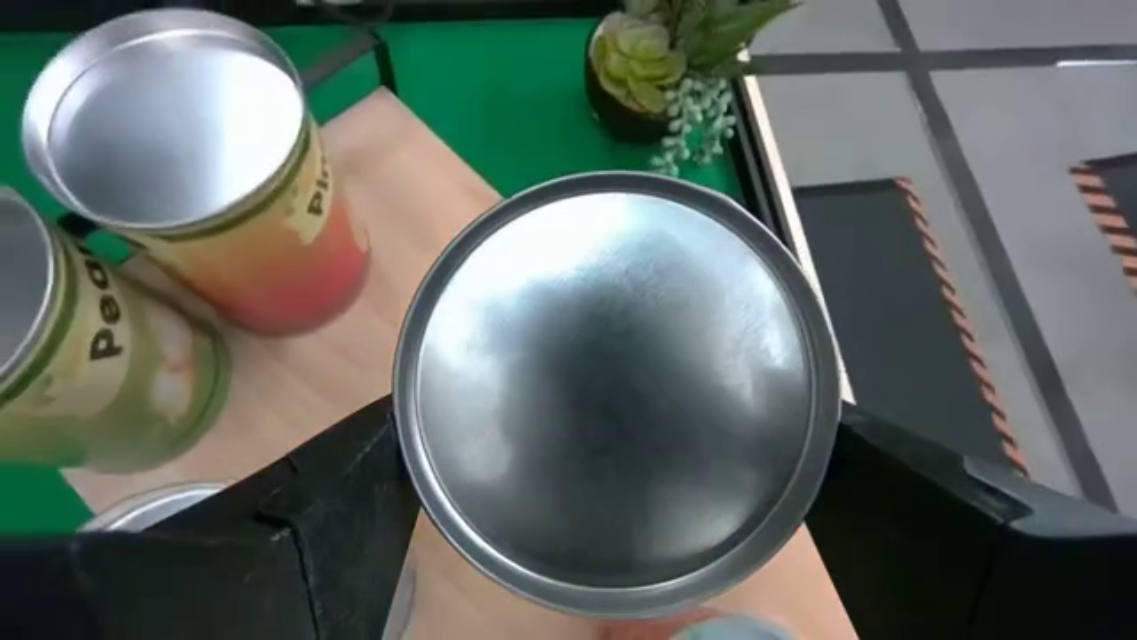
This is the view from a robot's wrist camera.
Please estimate how far the yellow-and-red can seen at column 178, row 160 lies from the silver-topped can seen at column 612, row 384. I need it in millimetres. A rough figure will do. Digits only. Answer: 134
In the real world, how wide is the silver-topped can seen at column 612, row 384? I need it in millimetres. A rough figure will do. Digits only. Answer: 67
Which is more close to camera, the silver-topped can seen at column 612, row 384 or the yellow-and-red can seen at column 178, row 160? Answer: silver-topped can
